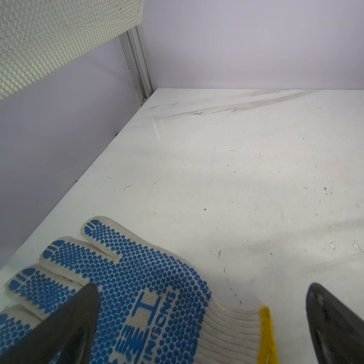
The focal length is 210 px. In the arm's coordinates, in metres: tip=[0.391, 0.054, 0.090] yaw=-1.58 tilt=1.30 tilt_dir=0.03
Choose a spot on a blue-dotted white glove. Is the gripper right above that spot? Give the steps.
Blue-dotted white glove: at (124, 284)
Where the gripper would land: (214, 335)
Offset right in the picture: about -0.072 m
Offset up in the picture: about 0.035 m
Picture right, in the arm's axes = (cos(yaw), sin(yaw)) = (cos(-1.58), sin(-1.58)) = (-0.009, -1.000)
Picture up, in the arm's axes = (-sin(yaw), cos(yaw)) = (1.000, -0.009)
Move = offset right * picture right + offset up * picture up = -0.072 * (-0.009, -1.000) + 0.035 * (1.000, -0.009) = (0.036, 0.072) m
Goal = tip + move = (0.391, 0.054) + (0.036, 0.072) = (0.427, 0.126) m
Distance to move = sqrt(0.036^2 + 0.072^2) = 0.080 m
Lined up (within 0.02 m)? 0.080 >= 0.02, so no
